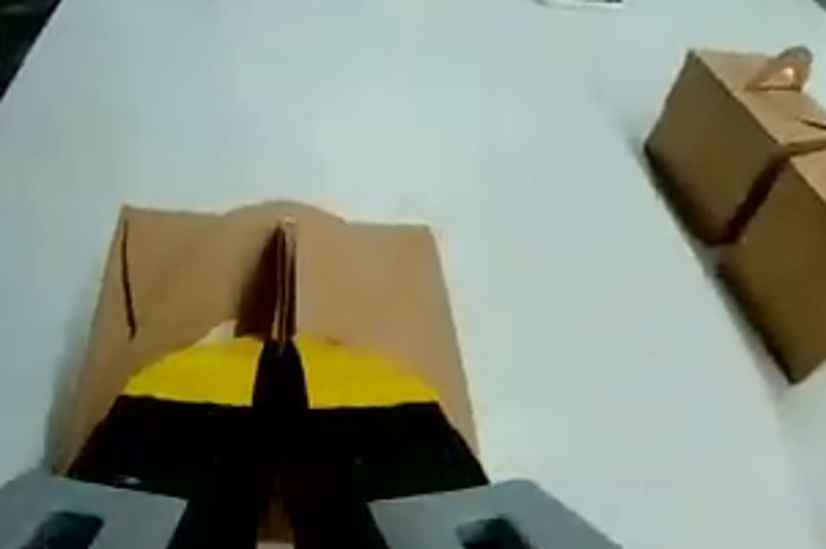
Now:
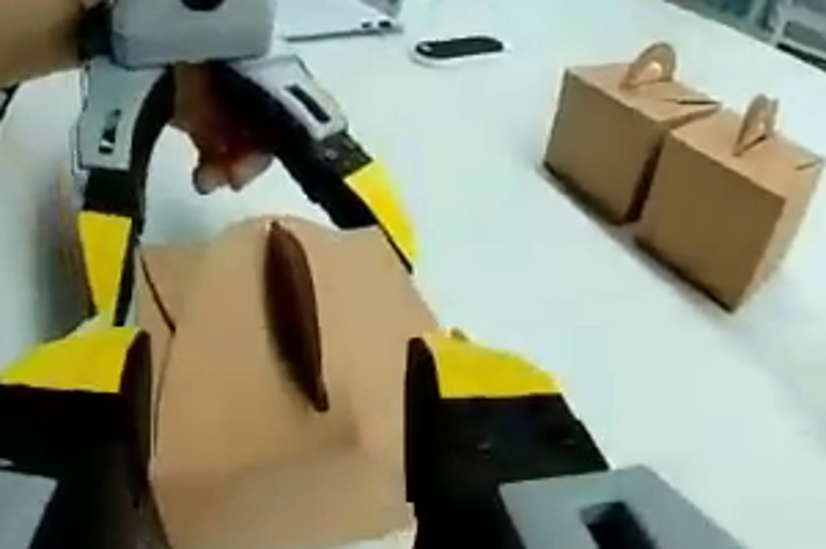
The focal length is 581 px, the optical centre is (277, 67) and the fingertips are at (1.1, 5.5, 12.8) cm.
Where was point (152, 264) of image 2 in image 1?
[136, 241]
